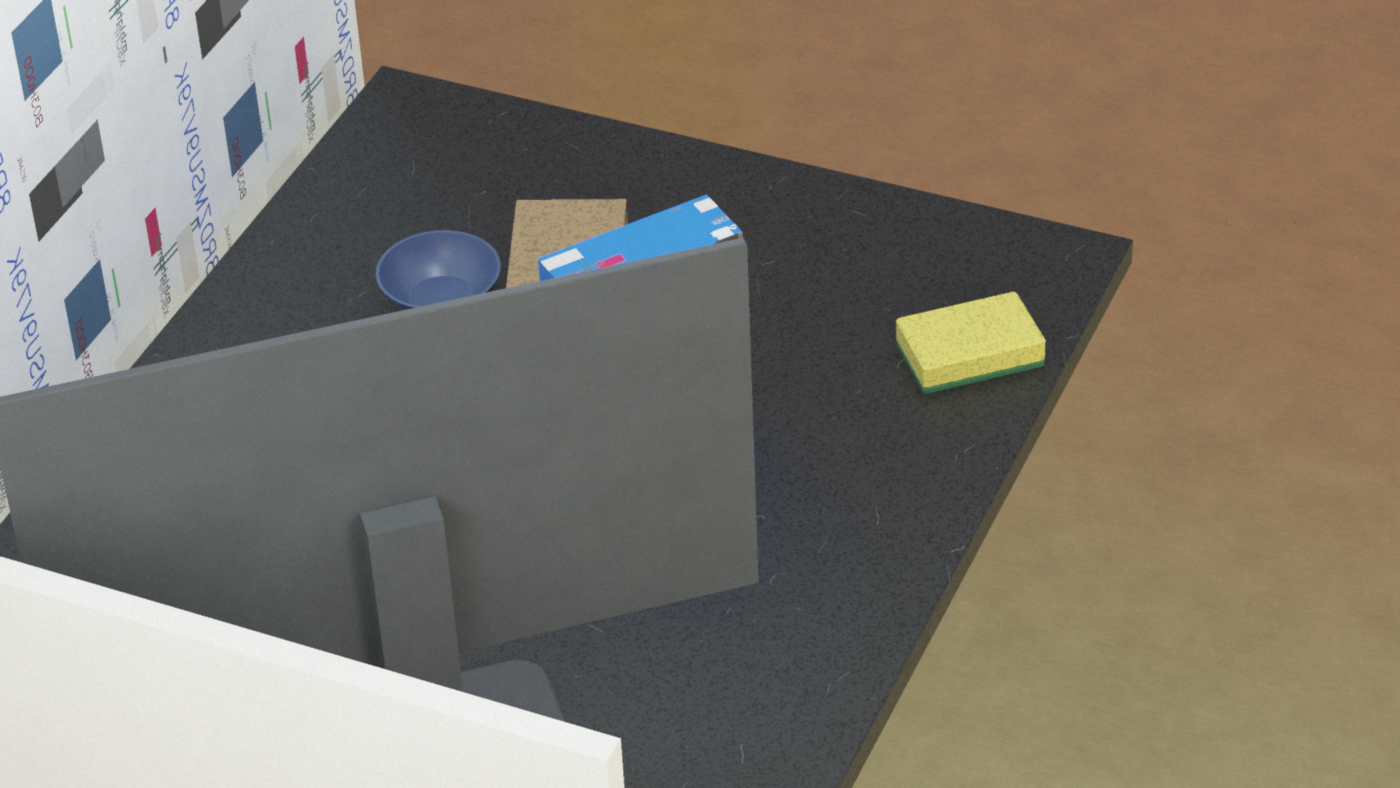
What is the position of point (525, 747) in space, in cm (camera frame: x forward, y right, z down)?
(215.5, -10.6, 21.5)

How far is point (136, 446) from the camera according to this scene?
2.420 meters

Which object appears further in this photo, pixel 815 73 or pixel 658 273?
pixel 815 73

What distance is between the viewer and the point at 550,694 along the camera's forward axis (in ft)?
9.023

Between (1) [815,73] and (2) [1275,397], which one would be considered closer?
(2) [1275,397]

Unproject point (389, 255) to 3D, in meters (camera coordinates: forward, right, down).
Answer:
(3.133, -0.275, -0.122)

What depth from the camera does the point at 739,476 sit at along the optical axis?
260.3 cm

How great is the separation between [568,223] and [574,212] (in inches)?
0.64

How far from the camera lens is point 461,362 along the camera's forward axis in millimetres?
2457

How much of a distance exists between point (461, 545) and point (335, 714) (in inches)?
14.54

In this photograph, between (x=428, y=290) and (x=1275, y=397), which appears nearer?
(x=428, y=290)

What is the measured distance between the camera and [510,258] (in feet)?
10.158

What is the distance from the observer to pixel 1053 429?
12.925 ft

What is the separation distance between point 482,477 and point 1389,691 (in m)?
1.408

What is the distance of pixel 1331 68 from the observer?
174.48 inches

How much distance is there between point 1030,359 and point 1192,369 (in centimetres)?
101.8

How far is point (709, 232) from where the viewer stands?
288.5cm
